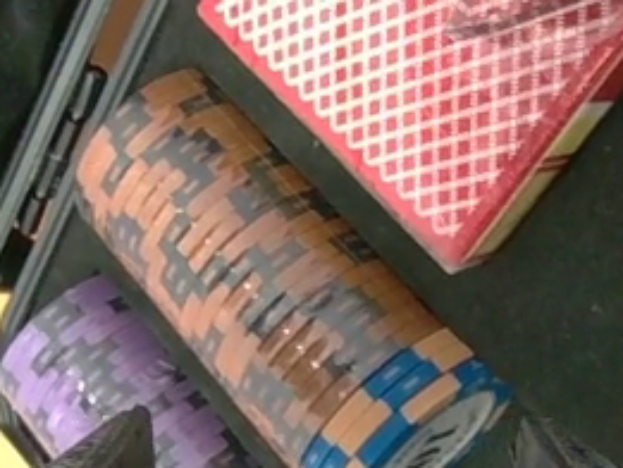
1. I'd like the distance from the camera to the surface at column 287, row 154. Tell me briefly.
The camera sees the surface at column 287, row 154 at a depth of 18.1 cm.
2. I'd like the distance from the camera to the surface at column 385, row 235. Tell me briefly.
The camera sees the surface at column 385, row 235 at a depth of 17.1 cm.
3. I'd like the distance from the camera to the surface at column 235, row 378. Tell me briefly.
The camera sees the surface at column 235, row 378 at a depth of 17.4 cm.
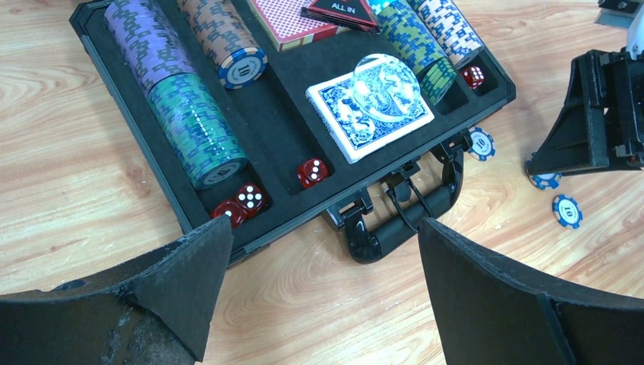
4. I'd like the distance from the camera to the surface at column 370, row 292. Tell me briefly.
The camera sees the surface at column 370, row 292 at a depth of 27.2 cm.
5. I'd like the distance from the camera to the surface at column 503, row 154. Tell me briefly.
The camera sees the surface at column 503, row 154 at a depth of 36.6 cm.
6. I'd like the distance from the camera to the surface at column 329, row 325. Tell me briefly.
The camera sees the surface at column 329, row 325 at a depth of 25.5 cm.
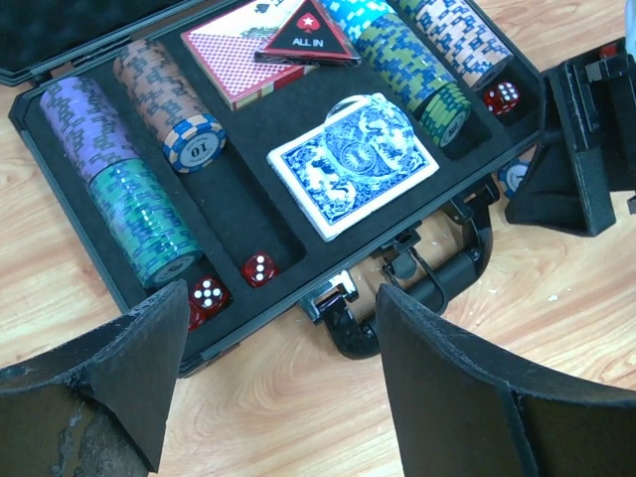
7. I'd like the distance from the camera to the surface at column 559, row 445. Tell me briefly.
The camera sees the surface at column 559, row 445 at a depth of 5.7 cm.
8. I'd like the distance from the camera to the surface at column 521, row 351. Tell me briefly.
The camera sees the surface at column 521, row 351 at a depth of 31.4 cm.
9. I'd like the distance from the camera to the surface at column 38, row 131. Tell me briefly.
The camera sees the surface at column 38, row 131 at a depth of 25.6 cm.
